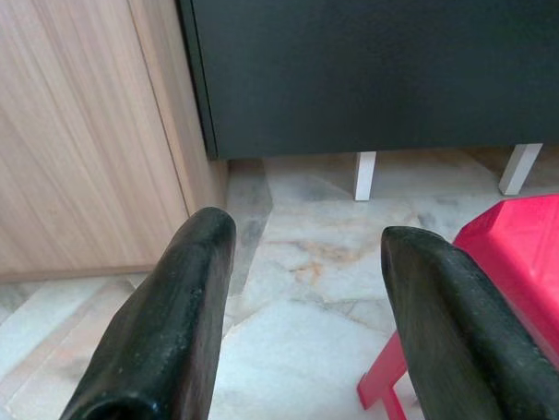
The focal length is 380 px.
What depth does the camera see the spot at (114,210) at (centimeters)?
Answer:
It's roughly 64.2cm from the lens.
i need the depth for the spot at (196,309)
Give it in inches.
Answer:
Somewhere near 2.5in.
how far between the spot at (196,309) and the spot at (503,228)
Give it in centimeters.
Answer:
Around 31.5cm, point to point.
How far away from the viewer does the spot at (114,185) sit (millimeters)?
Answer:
Roughly 606mm.
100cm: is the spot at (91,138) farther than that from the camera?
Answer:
no
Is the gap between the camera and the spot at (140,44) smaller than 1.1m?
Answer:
yes
